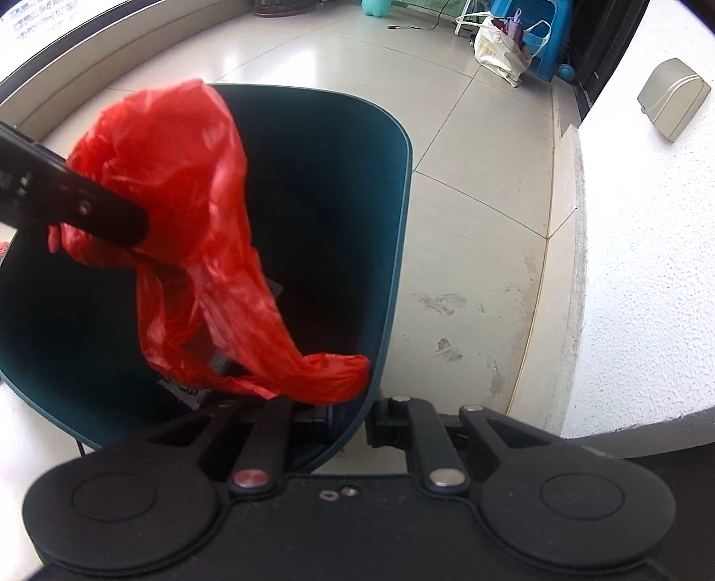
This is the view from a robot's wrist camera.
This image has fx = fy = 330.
[request] If I'm looking through this camera, how far away is the surface at column 297, row 128? Answer in cm. Digits only.
[reply] 17.8
[request] In terms of distance to the camera, which is greater: the surface at column 515, row 86 or the surface at column 602, row 311?
[reply] surface at column 515, row 86
[request] does the camera sit more than 14 cm from the surface at column 397, row 433
[reply] no
